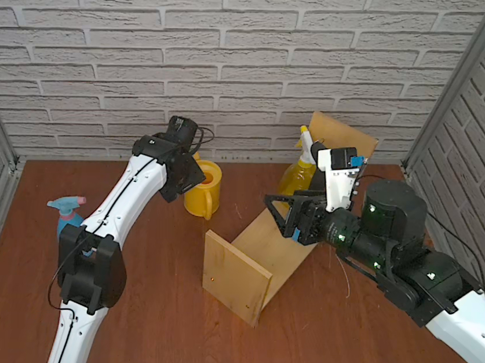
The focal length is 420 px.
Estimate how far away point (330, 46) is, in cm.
99.2
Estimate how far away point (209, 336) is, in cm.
90.5
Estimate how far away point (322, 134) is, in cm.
92.0
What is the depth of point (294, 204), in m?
0.600
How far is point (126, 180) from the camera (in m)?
0.693
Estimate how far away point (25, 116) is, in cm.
115.5
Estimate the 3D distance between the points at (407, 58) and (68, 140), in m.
0.918
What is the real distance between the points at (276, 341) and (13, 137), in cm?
90.2
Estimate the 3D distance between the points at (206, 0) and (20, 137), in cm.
65.9
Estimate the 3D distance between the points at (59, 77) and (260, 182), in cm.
60.4
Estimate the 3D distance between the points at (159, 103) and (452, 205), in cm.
80.6
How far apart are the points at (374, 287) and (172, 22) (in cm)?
76.5
